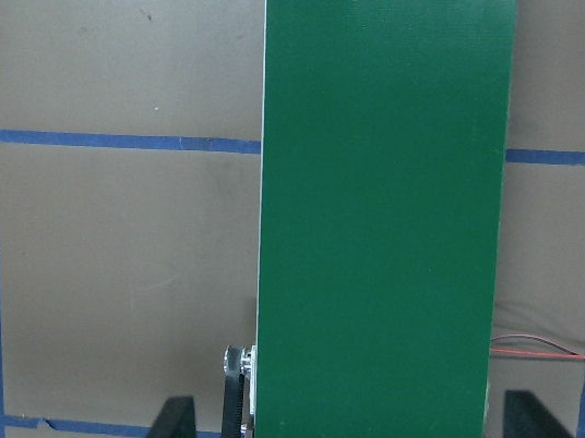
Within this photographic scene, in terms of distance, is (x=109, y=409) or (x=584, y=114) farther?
(x=109, y=409)

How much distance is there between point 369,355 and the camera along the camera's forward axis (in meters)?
0.33

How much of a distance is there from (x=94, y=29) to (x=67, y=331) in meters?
0.24

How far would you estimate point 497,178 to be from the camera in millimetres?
305

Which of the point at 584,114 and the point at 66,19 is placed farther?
the point at 66,19

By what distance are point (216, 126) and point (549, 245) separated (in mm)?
268

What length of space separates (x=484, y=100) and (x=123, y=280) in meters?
0.30

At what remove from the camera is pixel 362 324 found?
1.060ft

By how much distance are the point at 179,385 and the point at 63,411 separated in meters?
0.10

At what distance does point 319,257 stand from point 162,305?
0.519 ft

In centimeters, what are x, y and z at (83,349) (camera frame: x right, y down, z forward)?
(-17.2, 10.7, 42.2)

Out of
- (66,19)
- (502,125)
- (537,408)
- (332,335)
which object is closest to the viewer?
(537,408)

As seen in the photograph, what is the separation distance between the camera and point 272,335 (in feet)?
1.08

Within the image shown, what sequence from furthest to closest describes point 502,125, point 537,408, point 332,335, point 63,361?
point 63,361 → point 332,335 → point 502,125 → point 537,408

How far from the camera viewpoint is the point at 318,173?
0.32 metres

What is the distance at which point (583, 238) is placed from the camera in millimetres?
373

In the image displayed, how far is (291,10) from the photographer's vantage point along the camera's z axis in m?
0.31

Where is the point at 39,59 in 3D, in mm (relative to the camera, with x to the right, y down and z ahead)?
(-196, -124, 401)

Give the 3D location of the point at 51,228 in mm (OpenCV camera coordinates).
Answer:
(-193, 7, 414)

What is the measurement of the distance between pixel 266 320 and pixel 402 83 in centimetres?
17.1

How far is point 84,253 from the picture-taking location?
41.3 centimetres

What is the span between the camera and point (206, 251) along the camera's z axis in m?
0.40

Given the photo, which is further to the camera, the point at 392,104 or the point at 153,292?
the point at 153,292
